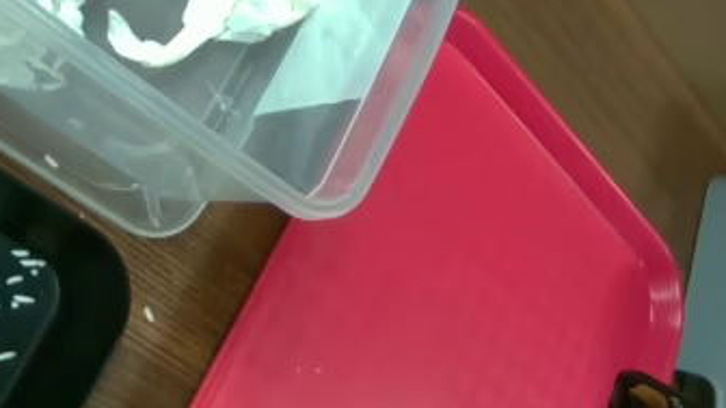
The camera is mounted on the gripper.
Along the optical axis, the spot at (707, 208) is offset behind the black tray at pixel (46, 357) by 33.6 centimetres.
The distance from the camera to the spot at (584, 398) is 44.3 centimetres.
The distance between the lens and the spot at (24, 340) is 23.2 centimetres.
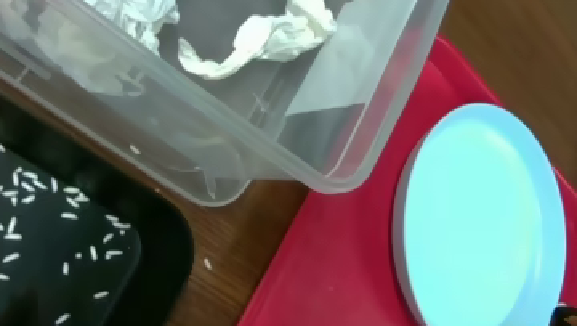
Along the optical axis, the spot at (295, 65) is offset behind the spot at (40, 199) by 6.6 centimetres.
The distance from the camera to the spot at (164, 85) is 15.9 centimetres.
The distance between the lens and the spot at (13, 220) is 22.3 centimetres.
